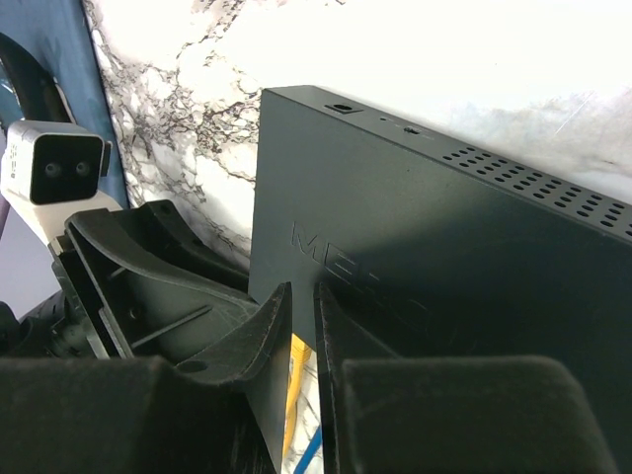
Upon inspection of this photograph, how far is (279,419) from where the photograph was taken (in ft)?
0.35

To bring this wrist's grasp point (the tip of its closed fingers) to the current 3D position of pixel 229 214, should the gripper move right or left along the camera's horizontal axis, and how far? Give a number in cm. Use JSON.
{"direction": "left", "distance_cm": 4.7}

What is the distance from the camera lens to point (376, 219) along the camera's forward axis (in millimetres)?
128

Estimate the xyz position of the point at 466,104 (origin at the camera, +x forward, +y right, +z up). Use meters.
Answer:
(0.116, 0.045, 0.041)

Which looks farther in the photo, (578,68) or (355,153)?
(355,153)

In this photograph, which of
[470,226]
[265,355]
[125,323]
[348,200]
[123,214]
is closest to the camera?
[265,355]

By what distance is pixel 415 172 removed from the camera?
0.11 meters

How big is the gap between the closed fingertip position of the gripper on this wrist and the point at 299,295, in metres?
0.02

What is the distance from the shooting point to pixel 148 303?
0.20 meters

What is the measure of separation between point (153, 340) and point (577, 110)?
8.06 inches

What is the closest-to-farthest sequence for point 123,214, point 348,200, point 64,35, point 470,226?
point 470,226 → point 348,200 → point 123,214 → point 64,35

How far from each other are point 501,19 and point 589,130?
0.04 m

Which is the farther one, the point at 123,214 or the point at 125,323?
the point at 123,214

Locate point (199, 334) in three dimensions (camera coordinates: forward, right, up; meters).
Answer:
(0.199, -0.061, -0.049)

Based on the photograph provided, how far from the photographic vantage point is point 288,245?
165 millimetres

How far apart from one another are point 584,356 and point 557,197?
41 mm

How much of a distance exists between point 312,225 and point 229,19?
106mm

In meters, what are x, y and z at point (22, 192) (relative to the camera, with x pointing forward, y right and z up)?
(0.211, -0.163, 0.026)

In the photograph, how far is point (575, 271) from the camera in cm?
9.3

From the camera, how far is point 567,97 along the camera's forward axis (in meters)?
0.10

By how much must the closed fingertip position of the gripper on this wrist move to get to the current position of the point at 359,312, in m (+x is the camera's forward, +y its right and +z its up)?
(-0.002, 0.022, -0.008)

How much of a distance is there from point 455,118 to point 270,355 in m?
0.09

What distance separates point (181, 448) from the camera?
0.04 m

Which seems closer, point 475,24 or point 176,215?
point 475,24

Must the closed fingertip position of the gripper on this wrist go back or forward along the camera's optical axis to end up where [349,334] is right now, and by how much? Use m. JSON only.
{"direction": "back", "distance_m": 0.056}

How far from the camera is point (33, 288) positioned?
600 millimetres
